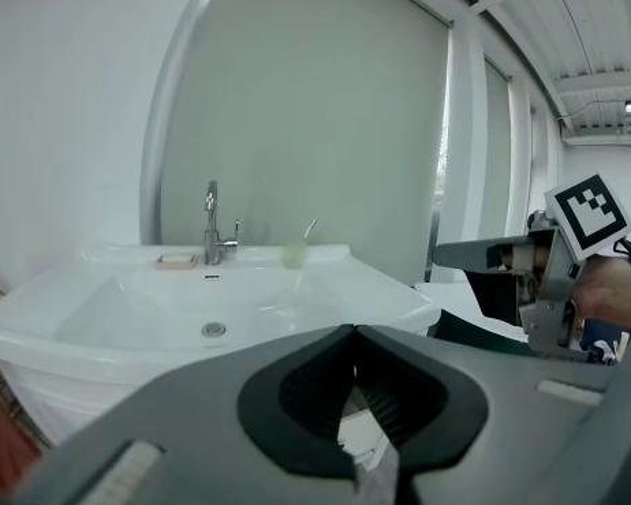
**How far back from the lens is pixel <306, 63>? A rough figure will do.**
702 millimetres.

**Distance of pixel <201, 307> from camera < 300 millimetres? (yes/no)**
No.

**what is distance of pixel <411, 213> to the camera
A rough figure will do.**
1090 millimetres.

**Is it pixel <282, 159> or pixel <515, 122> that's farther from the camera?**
Pixel <515, 122>.

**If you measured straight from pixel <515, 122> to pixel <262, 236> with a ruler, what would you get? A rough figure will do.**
2450 millimetres.

